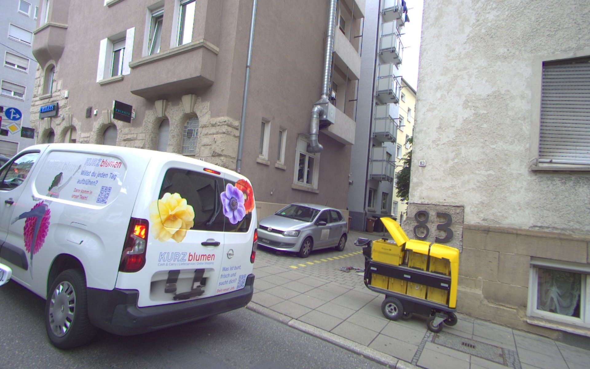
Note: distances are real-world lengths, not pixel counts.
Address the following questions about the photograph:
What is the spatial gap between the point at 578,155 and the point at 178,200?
570 centimetres

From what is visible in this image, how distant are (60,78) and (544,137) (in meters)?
19.0

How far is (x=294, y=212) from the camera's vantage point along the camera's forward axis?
34.0ft

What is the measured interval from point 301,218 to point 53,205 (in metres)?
7.80

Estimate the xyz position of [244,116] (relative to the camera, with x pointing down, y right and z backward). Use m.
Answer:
(-2.15, -1.52, -8.89)

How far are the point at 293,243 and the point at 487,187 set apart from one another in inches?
181

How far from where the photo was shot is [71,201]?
115 inches

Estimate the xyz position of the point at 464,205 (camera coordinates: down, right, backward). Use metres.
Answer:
(0.22, 2.92, -5.27)

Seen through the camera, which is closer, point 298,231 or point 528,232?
point 528,232

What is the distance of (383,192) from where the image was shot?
23.5 meters

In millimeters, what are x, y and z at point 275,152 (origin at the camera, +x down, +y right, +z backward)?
(-1318, -712, -10417)

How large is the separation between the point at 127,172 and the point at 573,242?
5872mm

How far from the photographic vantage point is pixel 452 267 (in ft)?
13.8

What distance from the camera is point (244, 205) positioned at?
11.6 ft

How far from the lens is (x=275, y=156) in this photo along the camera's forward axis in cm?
1040

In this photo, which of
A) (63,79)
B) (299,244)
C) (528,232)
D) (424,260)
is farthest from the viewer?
(63,79)

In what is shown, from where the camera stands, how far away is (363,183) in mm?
19651

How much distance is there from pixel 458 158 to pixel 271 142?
620 centimetres

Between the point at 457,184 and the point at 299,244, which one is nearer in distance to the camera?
the point at 457,184

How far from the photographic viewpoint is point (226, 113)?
8.49 m

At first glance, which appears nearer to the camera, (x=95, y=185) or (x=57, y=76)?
(x=95, y=185)

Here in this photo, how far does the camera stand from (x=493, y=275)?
4.89m

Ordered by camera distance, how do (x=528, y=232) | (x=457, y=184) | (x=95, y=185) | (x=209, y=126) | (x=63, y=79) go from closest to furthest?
(x=95, y=185), (x=528, y=232), (x=457, y=184), (x=209, y=126), (x=63, y=79)
